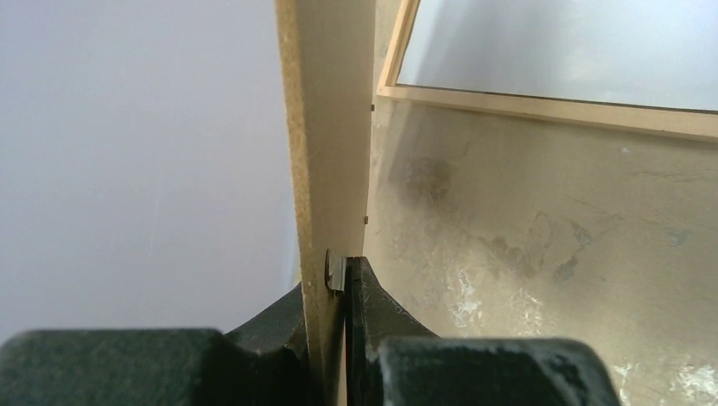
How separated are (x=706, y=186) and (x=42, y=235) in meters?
0.689

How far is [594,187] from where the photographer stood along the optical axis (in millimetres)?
345

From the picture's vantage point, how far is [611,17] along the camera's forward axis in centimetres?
35.0

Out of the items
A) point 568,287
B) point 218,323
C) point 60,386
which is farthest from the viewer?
point 218,323

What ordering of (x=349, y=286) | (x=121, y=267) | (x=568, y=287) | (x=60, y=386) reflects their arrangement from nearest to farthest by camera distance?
(x=60, y=386) → (x=349, y=286) → (x=568, y=287) → (x=121, y=267)

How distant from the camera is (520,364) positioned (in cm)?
3.2

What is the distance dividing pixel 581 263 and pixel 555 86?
181mm

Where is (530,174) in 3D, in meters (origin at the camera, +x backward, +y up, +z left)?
(-0.390, 0.030, -0.181)

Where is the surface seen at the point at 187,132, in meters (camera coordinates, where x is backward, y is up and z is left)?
(-0.558, 0.105, 0.257)

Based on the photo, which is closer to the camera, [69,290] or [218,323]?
[69,290]

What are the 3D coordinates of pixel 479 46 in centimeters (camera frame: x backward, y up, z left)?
(-45.0, 19.1, -14.8)

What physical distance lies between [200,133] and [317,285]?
0.550m

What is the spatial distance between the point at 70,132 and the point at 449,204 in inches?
18.93

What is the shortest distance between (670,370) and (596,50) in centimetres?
29.1

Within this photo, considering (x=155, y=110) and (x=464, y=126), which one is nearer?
(x=464, y=126)

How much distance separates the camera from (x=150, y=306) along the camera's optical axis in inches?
21.62

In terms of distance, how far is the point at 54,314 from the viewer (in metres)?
0.472

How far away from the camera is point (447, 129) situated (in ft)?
1.551

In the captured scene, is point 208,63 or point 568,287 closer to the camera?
point 568,287

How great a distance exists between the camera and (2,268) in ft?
1.429

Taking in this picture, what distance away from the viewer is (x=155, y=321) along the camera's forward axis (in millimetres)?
557

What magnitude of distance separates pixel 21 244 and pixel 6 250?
1.4 cm

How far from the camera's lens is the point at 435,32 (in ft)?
1.647
